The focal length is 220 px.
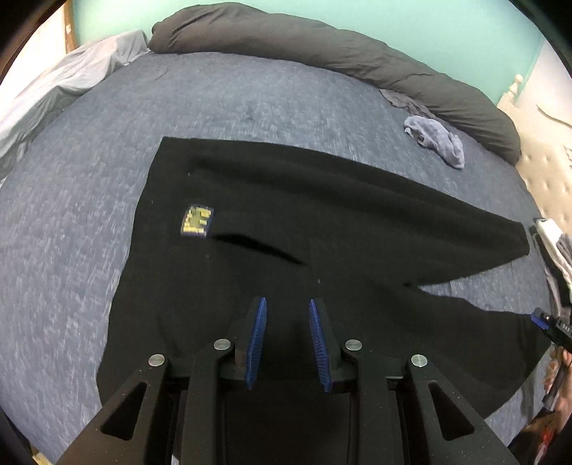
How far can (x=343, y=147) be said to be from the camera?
0.358 meters

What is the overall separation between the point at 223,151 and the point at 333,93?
0.431 m

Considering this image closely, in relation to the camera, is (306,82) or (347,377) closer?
(347,377)

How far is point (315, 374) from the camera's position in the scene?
0.160m

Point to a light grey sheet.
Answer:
[72,79]

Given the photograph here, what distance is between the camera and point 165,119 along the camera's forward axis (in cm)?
32.1

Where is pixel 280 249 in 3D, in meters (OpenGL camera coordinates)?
(-0.006, -0.006, -0.212)

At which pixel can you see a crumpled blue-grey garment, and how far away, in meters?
[436,141], 0.442 meters

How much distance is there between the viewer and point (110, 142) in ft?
0.885

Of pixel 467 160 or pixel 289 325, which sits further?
pixel 467 160

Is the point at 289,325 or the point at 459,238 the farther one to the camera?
the point at 459,238

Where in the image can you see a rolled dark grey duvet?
[322,47]

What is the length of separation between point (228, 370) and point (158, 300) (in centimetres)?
13.2

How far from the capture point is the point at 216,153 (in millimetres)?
249

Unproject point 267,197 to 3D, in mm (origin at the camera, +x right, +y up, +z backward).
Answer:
(-20, 51, -243)

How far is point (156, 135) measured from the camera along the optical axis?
0.293 metres

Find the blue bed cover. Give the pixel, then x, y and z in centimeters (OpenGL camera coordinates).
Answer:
(250, 100), at (-7.5, 30.1, -39.4)

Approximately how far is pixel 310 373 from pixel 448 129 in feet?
3.183

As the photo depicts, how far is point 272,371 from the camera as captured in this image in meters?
0.158

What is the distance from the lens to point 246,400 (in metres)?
0.141

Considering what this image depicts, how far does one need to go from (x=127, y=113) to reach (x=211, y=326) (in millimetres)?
483
